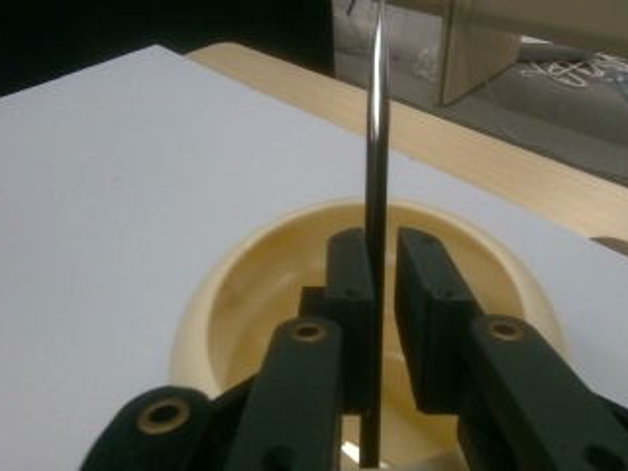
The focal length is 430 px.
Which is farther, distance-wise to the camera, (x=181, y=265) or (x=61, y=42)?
(x=61, y=42)

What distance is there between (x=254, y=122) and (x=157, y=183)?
105 mm

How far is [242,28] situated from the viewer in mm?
1086

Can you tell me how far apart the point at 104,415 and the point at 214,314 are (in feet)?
0.423

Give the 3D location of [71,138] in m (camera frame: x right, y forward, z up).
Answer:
(-0.215, 0.392, 0.087)

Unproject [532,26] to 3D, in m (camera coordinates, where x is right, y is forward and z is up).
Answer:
(0.736, 1.380, 0.703)

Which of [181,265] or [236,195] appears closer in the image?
[181,265]

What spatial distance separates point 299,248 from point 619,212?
10.68 inches

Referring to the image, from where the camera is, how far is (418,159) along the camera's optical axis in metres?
0.359

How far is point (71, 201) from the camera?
324 millimetres

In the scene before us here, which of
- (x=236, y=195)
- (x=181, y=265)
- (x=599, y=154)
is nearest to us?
(x=181, y=265)

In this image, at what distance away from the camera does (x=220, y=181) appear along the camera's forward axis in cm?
32.6

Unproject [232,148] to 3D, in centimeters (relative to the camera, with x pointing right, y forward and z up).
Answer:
(-6.7, 35.9, 7.2)

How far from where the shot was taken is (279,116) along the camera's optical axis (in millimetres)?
391

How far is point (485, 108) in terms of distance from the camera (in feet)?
5.654

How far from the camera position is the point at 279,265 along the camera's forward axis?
0.457ft

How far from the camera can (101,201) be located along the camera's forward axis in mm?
321

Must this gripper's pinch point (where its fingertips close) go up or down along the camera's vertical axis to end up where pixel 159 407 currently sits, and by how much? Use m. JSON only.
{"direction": "down", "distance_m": 0.017}

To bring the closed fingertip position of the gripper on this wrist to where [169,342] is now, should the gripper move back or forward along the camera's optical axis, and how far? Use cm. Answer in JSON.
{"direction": "forward", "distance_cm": 11.5}

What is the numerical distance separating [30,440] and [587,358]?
260 mm

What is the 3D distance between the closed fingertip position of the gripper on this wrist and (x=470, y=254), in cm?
3.1

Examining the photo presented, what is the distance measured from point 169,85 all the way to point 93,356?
0.320 m

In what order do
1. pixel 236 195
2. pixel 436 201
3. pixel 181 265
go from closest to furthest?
1. pixel 181 265
2. pixel 436 201
3. pixel 236 195

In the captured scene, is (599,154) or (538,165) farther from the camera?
(599,154)

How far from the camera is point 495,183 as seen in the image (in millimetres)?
327

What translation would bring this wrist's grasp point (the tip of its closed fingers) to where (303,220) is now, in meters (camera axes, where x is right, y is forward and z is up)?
(-0.019, 0.025, 0.011)

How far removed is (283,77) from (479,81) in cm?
161.8
